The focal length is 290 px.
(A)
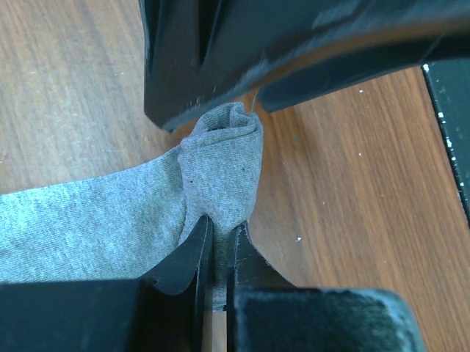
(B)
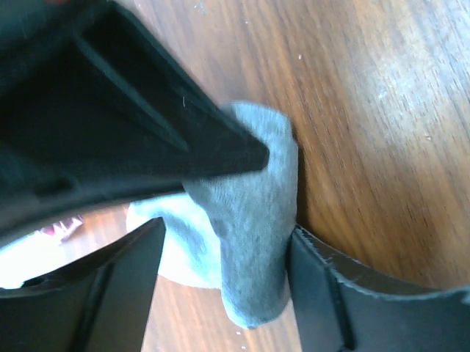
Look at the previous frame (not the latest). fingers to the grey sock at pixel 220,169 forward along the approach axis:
0.8 centimetres
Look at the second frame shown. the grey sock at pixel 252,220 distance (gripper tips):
3.7 centimetres
